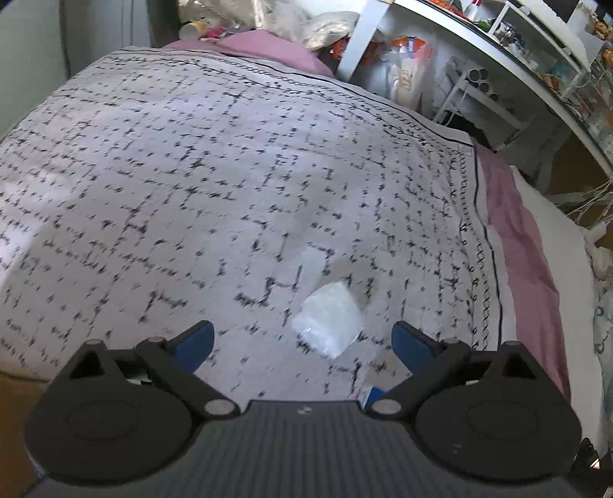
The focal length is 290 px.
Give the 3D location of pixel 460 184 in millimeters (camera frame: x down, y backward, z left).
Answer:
(-110, -386, -243)

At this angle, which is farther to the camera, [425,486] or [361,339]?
[361,339]

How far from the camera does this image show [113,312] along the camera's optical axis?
0.176 metres

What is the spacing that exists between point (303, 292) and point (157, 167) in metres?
0.197

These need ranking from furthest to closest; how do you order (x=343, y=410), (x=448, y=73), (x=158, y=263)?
(x=448, y=73) > (x=158, y=263) > (x=343, y=410)

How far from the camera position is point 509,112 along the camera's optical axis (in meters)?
0.647

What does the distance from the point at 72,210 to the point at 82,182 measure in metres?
0.038

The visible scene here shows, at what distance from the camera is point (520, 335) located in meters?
0.262

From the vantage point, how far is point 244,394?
0.172m

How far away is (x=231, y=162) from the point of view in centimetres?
28.0

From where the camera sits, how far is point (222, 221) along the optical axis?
0.237 metres

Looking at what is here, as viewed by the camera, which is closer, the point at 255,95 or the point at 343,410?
the point at 343,410

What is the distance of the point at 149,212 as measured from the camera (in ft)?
0.745

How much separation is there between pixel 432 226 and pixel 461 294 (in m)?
0.088

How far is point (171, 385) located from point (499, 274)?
379 millimetres

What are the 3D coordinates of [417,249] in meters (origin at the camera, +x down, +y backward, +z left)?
(-0.007, -0.278, -0.117)

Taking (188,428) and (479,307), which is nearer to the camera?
(188,428)

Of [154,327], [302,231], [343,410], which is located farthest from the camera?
[302,231]

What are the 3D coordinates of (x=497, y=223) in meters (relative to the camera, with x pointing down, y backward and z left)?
(-0.050, -0.365, -0.298)

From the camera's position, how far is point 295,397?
0.586ft

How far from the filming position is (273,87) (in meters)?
0.389

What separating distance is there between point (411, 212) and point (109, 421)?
1.056 feet

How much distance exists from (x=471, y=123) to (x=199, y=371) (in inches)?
43.50
